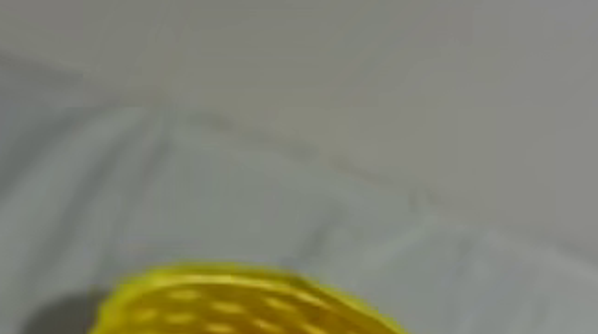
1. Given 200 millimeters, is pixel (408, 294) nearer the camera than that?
nope
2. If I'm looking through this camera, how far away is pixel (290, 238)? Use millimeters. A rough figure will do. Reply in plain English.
Roughly 549 millimeters.
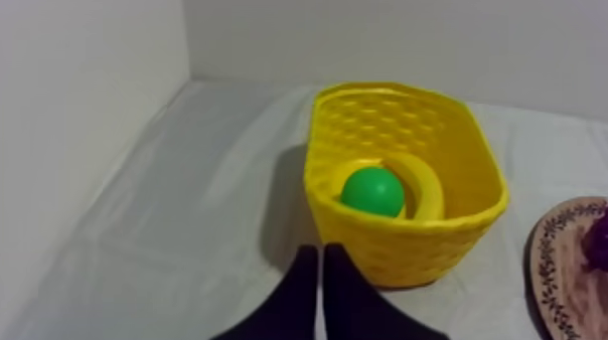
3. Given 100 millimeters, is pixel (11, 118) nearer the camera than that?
nope
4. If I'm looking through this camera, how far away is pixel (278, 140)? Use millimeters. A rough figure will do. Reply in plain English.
Roughly 578 millimeters.
